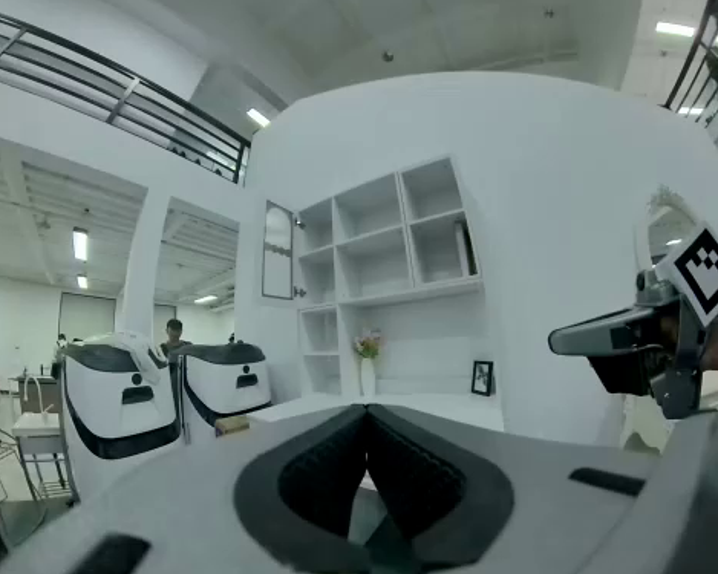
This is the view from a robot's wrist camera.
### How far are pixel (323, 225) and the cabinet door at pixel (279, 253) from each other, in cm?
48 cm or so.

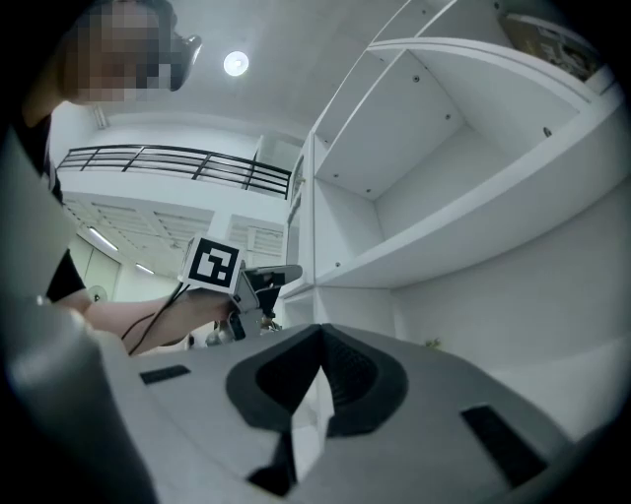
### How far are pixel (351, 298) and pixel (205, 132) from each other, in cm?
445 cm or so.

